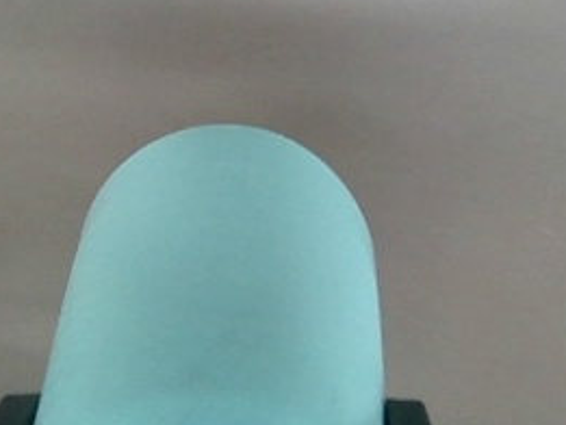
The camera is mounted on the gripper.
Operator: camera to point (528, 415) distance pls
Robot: 17 inches.
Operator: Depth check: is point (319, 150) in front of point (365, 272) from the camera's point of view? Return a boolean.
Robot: False
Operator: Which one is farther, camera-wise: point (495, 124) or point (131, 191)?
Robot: Point (495, 124).
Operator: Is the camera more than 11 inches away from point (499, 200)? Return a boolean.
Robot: True
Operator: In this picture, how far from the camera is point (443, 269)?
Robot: 16 inches.
